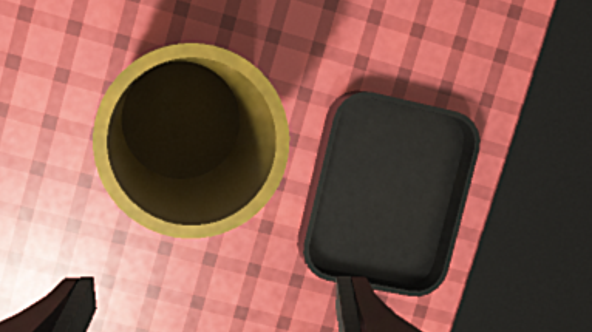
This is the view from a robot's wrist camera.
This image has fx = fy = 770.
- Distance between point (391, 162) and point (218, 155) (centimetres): 8 centimetres
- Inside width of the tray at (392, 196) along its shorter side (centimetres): 6 centimetres
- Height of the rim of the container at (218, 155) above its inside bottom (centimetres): 9 centimetres
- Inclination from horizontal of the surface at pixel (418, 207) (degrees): 0°
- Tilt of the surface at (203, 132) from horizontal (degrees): 0°
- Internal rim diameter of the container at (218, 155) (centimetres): 5 centimetres
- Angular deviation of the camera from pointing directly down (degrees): 13°
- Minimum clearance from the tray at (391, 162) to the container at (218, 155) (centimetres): 3 centimetres
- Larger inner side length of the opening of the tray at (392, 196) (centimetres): 8 centimetres
